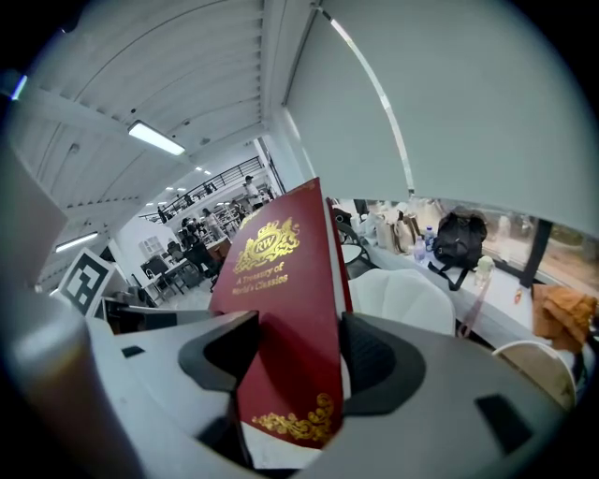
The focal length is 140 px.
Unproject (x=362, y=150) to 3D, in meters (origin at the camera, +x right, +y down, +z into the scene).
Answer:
(0.529, -0.790, 1.041)

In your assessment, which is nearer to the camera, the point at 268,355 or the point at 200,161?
the point at 268,355

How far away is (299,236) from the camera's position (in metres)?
0.115

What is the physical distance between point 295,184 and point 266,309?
3075 millimetres

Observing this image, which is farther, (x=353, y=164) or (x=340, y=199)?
(x=340, y=199)

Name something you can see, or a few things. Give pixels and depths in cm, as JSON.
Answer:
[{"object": "book", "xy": [285, 327], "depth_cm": 8.8}]

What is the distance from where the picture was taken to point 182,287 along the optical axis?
3260 mm

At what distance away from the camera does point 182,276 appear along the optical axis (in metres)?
3.294

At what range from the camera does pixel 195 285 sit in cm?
328.3

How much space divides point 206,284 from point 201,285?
23.7 cm

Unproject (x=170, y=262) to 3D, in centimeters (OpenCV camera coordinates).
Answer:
(-370.8, 58.9, 317.6)

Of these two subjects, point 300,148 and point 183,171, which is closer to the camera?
point 300,148

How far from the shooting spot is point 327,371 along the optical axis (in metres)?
0.062

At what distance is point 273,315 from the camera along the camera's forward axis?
96mm

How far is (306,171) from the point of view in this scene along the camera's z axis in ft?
7.382

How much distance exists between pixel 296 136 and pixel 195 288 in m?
4.176

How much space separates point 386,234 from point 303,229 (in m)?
1.102

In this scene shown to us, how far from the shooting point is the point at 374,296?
81.9 centimetres
